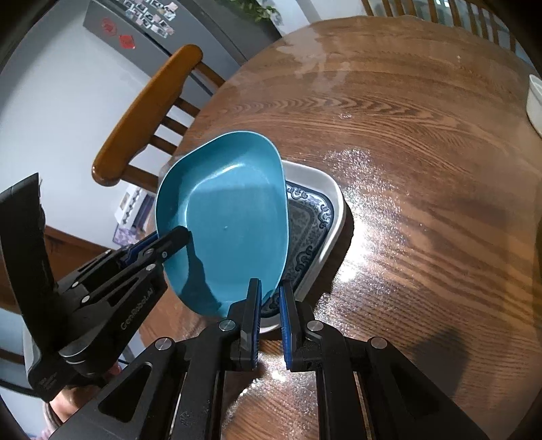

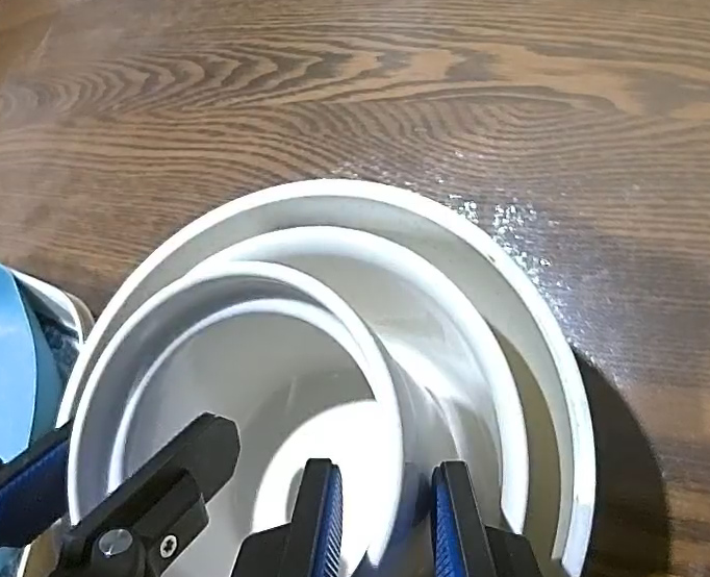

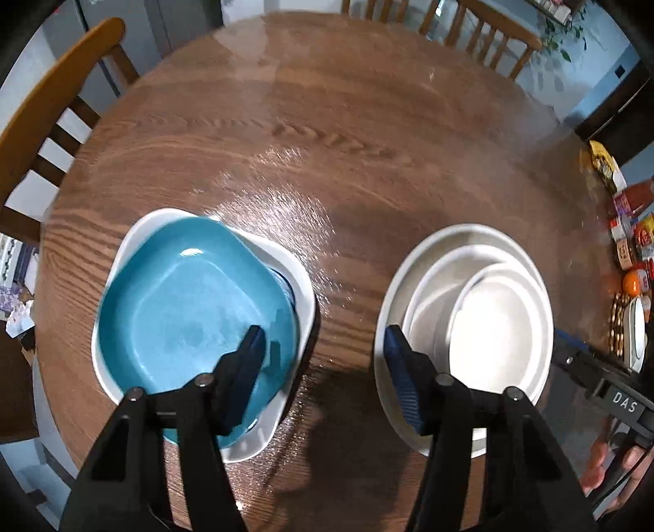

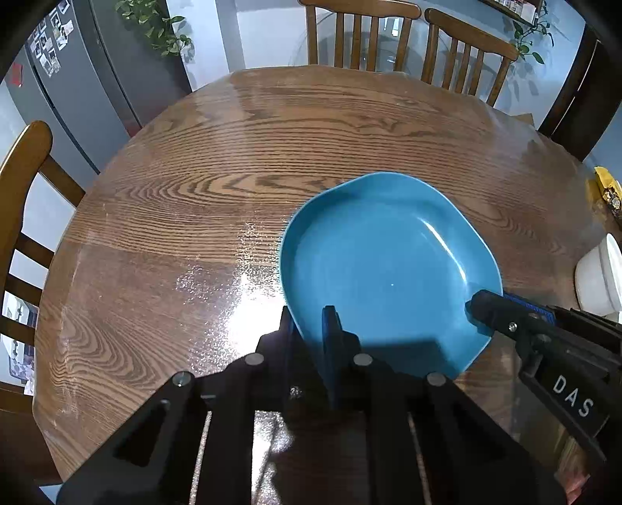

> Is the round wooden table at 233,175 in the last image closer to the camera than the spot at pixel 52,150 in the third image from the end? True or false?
true
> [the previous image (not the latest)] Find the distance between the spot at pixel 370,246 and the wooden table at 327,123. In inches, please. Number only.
5.0
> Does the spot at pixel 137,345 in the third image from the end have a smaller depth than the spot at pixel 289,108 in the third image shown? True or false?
true
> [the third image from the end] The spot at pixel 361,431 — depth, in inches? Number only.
6.4
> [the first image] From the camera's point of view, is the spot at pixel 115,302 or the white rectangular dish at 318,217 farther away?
white rectangular dish at 318,217
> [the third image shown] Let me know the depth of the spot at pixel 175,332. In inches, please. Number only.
5.3
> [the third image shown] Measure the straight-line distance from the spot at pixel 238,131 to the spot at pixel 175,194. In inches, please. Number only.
3.2
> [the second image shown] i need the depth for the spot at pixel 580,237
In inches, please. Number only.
7.1
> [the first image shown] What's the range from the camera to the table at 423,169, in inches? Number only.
5.4
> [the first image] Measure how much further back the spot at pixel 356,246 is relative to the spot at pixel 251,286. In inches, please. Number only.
1.8
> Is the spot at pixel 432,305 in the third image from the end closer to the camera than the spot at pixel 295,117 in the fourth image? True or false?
true
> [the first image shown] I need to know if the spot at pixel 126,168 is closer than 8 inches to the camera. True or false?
false
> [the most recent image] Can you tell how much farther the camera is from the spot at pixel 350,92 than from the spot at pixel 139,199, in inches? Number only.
2.6
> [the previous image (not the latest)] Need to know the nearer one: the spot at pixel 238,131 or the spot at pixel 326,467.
spot at pixel 326,467
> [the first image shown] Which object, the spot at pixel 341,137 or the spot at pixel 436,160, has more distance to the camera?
spot at pixel 341,137
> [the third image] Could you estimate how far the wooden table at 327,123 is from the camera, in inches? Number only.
8.2
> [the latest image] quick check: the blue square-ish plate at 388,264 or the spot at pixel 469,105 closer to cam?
blue square-ish plate at 388,264
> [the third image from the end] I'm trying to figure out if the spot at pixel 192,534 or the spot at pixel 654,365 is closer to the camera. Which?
spot at pixel 192,534
